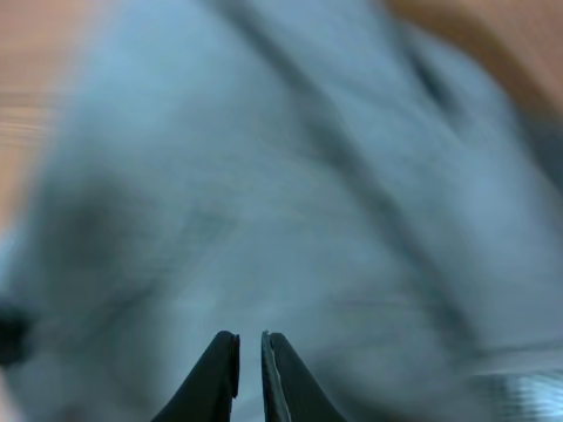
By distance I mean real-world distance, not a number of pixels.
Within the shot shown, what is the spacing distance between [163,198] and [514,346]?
0.507 ft

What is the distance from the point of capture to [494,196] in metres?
0.120

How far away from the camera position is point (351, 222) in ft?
0.464

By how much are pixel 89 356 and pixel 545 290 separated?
0.681 ft

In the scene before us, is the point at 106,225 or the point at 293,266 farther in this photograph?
the point at 106,225

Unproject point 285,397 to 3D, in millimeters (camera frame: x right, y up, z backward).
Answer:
(1, -30, -61)

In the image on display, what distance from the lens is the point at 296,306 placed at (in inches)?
5.72

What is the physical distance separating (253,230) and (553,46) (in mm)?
115

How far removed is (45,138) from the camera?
25.4 cm

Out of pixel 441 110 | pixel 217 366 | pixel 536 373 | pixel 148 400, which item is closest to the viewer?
pixel 217 366

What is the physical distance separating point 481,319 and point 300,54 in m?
0.119

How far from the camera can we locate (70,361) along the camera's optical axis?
0.681 ft

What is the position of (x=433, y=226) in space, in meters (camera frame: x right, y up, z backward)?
(0.049, -0.005, -0.128)

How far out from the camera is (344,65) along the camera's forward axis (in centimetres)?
15.0

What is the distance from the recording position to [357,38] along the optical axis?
5.88 inches

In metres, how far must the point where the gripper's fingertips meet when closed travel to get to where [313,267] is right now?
0.056

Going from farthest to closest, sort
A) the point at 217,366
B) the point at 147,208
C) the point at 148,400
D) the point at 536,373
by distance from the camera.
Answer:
the point at 147,208 > the point at 148,400 > the point at 536,373 > the point at 217,366

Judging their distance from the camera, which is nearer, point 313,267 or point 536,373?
point 536,373

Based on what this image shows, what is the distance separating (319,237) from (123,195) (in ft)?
0.394

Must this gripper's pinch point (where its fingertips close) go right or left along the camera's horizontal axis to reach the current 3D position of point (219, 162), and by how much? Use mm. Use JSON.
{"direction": "left", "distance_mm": 21}

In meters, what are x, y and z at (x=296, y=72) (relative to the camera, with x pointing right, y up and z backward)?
(0.006, 0.058, -0.161)

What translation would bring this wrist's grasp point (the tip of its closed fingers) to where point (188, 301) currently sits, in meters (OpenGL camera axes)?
(-0.035, -0.007, -0.077)

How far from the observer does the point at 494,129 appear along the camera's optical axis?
122 millimetres

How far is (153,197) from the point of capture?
0.195 metres

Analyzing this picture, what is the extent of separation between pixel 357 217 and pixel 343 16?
8.0 centimetres

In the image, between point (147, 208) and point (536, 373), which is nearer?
point (536, 373)

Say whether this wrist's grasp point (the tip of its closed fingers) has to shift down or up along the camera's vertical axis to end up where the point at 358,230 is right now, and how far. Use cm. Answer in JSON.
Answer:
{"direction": "up", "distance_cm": 2.8}
